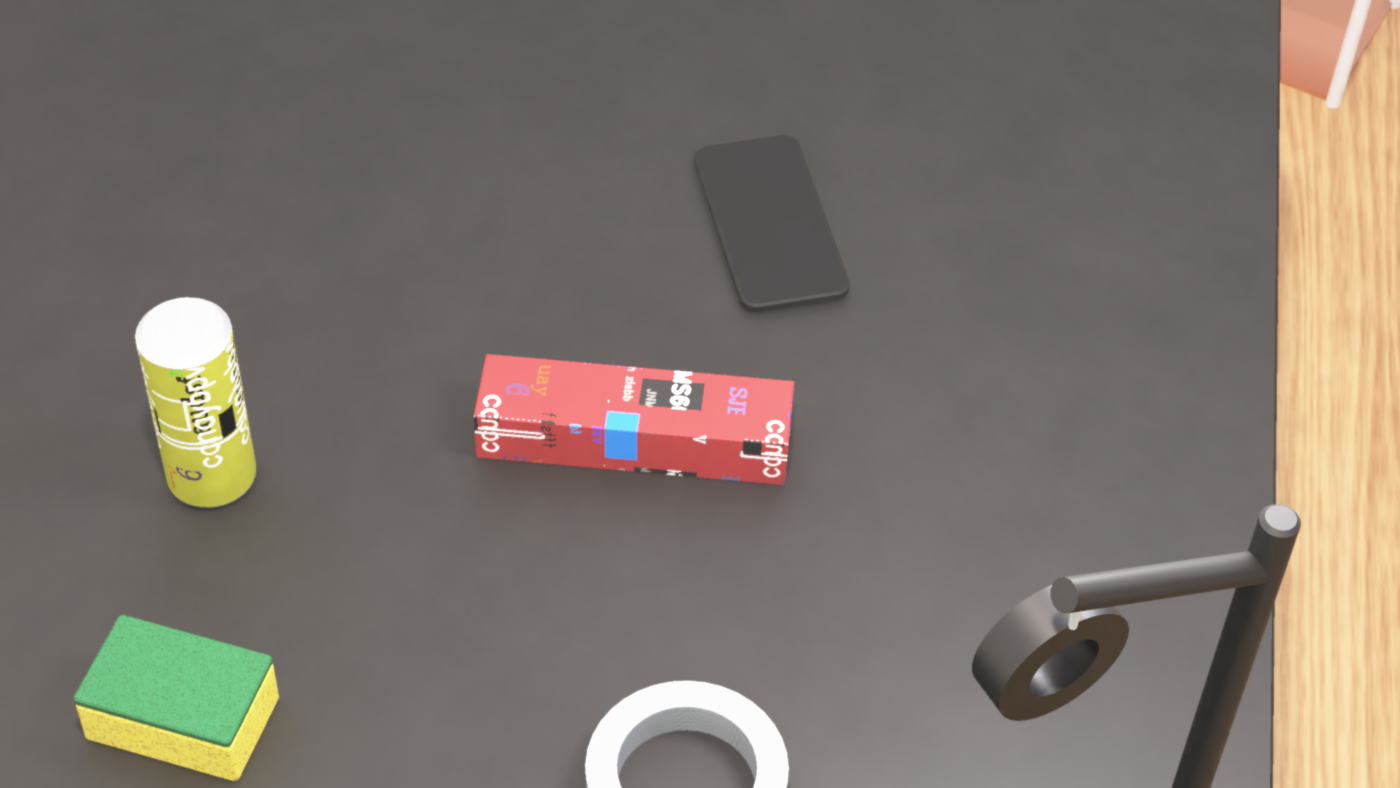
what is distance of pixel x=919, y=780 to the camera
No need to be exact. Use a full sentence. From where the picture was taken, pixel x=919, y=780 is about 138cm away.
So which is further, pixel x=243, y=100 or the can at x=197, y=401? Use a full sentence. Between pixel x=243, y=100 and the can at x=197, y=401, the object deeper in the scene is pixel x=243, y=100.
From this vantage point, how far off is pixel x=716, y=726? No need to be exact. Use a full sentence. As far as I can tell, pixel x=716, y=726 is 138cm from the camera.
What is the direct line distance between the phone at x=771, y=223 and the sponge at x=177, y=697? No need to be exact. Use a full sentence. The sponge at x=177, y=697 lies at a distance from the phone at x=771, y=223 of about 51cm.
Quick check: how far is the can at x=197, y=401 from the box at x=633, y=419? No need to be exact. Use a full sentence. The vector from the can at x=197, y=401 to the box at x=633, y=419 has a length of 26cm.
